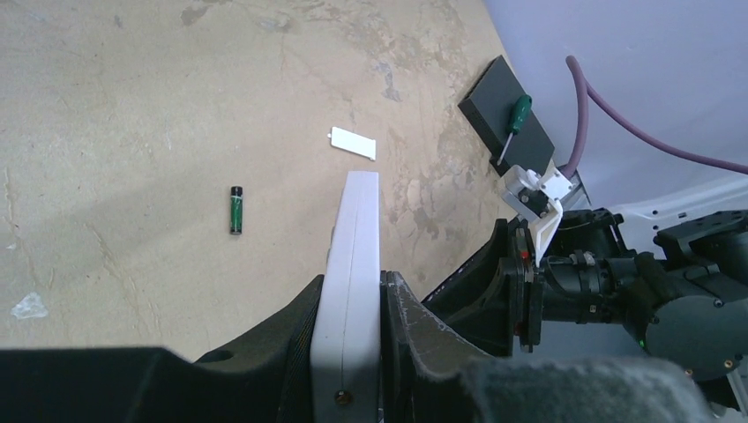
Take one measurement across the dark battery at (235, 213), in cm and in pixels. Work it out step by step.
True span ≈ 4.3 cm
Endpoints: (235, 234), (236, 186)
Span in pixels = √((236 − 235)² + (234 − 186)²) = 48 px
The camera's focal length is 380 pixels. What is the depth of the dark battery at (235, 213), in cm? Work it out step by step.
Depth = focal length × true span ÷ span in pixels = 380 × 4.3 ÷ 48 = 34.0 cm
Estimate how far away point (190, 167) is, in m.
0.325
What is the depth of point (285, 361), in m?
0.073
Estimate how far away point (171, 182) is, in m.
0.313
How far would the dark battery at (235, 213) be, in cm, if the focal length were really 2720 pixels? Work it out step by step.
Depth = focal length × true span ÷ span in pixels = 2720 × 4.3 ÷ 48 = 243.7 cm
